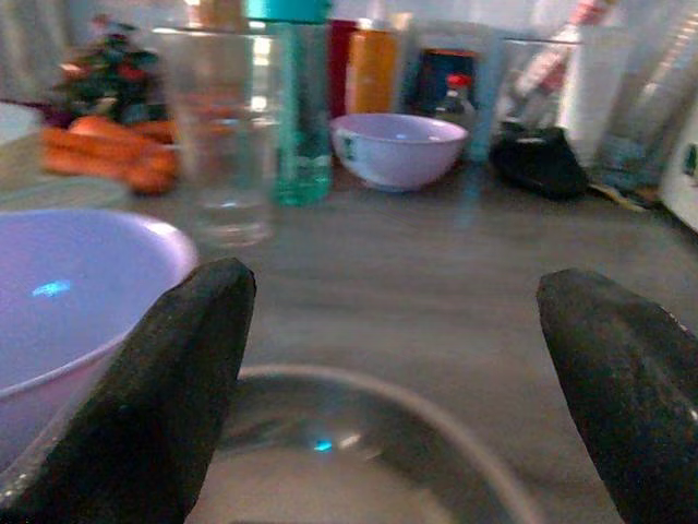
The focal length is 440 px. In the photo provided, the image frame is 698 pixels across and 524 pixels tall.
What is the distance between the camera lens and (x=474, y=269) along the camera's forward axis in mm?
277

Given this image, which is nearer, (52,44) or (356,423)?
(356,423)

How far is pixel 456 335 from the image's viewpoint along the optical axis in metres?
0.213

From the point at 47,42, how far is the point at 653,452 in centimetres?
86.4

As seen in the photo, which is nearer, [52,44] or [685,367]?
[685,367]

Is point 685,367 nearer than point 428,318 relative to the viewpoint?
Yes

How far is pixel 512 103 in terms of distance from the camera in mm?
472

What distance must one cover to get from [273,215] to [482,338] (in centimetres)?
18.0

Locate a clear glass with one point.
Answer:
(217,135)

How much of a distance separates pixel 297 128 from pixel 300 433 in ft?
0.825

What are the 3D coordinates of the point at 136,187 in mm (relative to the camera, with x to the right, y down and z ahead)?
(-170, -56, 350)

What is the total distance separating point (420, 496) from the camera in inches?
5.02

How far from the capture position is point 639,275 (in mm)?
283

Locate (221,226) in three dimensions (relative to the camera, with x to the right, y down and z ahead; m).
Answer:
(-0.085, -0.021, 0.295)

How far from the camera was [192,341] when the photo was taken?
0.218 feet

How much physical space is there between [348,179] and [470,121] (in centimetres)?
17.4

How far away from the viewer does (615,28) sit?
409 mm

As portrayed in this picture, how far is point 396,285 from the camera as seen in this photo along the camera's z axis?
25.5 centimetres
